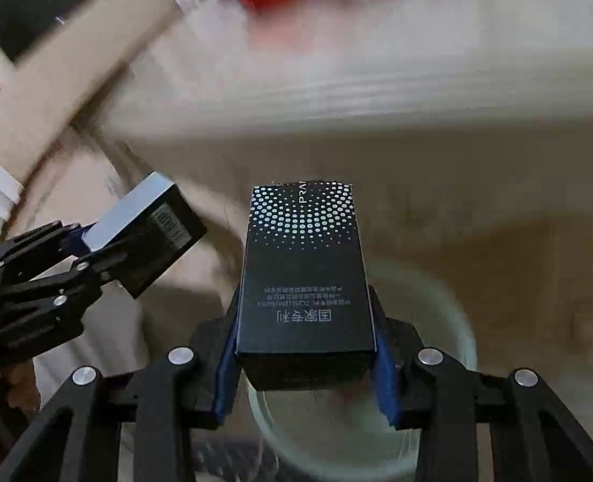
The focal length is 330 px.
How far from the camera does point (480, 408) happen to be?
65 mm

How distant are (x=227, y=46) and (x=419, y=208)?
226 millimetres

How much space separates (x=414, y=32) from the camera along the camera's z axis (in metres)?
0.161

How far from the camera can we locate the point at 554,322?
0.420 meters

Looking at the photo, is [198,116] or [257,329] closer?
[257,329]

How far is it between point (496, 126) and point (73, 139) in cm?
303.5

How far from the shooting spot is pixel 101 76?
98.58 inches

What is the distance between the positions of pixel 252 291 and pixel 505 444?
0.278 ft

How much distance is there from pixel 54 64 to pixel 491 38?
10.900 feet

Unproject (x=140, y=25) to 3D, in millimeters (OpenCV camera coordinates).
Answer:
(-1690, -2225, 2636)

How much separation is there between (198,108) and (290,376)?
19.0 cm

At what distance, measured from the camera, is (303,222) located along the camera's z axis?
119 millimetres

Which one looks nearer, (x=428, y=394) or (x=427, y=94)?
(x=428, y=394)

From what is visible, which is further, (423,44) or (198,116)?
(198,116)

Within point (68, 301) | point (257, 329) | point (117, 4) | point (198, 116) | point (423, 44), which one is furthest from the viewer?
point (117, 4)

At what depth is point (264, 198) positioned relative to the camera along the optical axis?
5.02 inches

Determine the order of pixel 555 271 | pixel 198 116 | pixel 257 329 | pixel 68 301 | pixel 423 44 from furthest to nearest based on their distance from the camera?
pixel 555 271 > pixel 198 116 > pixel 423 44 > pixel 68 301 > pixel 257 329

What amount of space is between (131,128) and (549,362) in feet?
2.169

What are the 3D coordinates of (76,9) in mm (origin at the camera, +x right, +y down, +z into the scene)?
(-2105, -2080, 1971)

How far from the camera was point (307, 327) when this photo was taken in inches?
3.69

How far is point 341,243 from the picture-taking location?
0.112 meters

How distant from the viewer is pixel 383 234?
29.8 centimetres

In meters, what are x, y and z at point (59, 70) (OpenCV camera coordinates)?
(-2.184, -1.476, 2.109)
